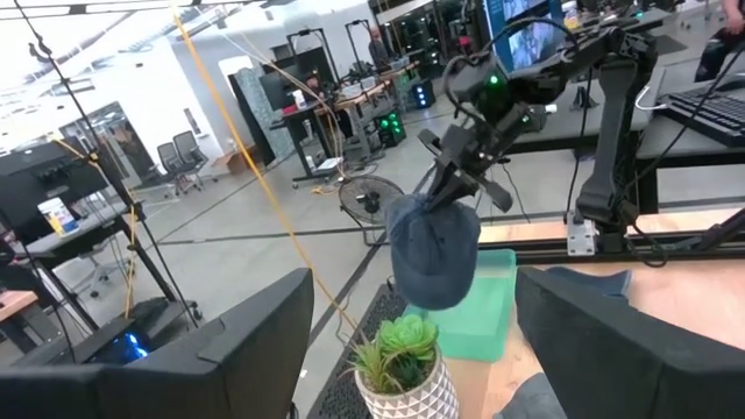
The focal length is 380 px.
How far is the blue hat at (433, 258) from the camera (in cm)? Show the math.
Real size ≈ 15.8 cm
Edges: (433, 211), (433, 309)
Size in pixels = 309 - 211 = 98 px
Distance from the camera = focal length × real size / size in pixels = 380 × 15.8 / 98 = 61.3 cm
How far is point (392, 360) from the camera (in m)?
0.51
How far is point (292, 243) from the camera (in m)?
3.59
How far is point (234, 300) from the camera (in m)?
2.96
